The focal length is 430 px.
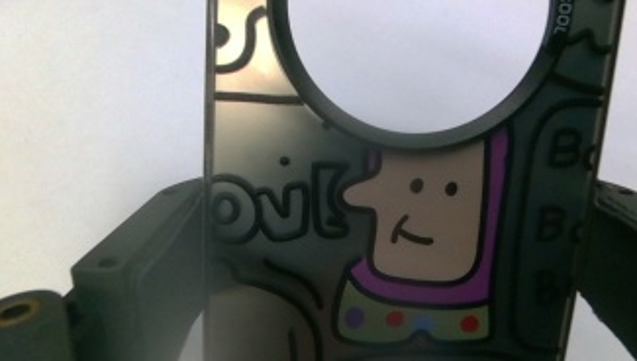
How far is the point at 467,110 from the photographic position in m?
0.225

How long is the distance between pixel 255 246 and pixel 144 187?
0.148 meters

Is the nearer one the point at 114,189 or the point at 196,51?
the point at 114,189

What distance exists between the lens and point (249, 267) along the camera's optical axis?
0.082 m

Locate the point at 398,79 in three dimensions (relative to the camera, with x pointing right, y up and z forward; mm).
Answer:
(46, 57, 238)

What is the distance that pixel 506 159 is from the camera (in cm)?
7.2

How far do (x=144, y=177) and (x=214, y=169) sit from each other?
0.149 metres

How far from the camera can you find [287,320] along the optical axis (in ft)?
0.276

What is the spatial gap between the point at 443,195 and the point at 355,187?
16 millimetres

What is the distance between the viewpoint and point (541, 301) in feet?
0.257

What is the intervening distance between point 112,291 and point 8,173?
7.65 inches

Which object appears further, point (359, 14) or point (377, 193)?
point (359, 14)

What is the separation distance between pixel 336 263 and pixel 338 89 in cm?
16.9

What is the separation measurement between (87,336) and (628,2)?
33.9 cm

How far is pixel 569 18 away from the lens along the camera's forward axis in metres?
0.068

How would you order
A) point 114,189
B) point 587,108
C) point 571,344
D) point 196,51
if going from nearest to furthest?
point 587,108 → point 571,344 → point 114,189 → point 196,51

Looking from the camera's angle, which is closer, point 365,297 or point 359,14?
point 365,297

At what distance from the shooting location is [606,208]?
0.076 meters

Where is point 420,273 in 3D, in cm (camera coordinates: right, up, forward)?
(1.9, -1.7, 7.9)

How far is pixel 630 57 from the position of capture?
0.239 metres

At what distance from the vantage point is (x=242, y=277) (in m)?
0.083

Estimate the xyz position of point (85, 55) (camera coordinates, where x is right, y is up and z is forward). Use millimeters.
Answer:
(-135, 72, 254)

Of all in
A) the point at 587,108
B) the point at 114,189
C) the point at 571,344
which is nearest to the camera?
the point at 587,108
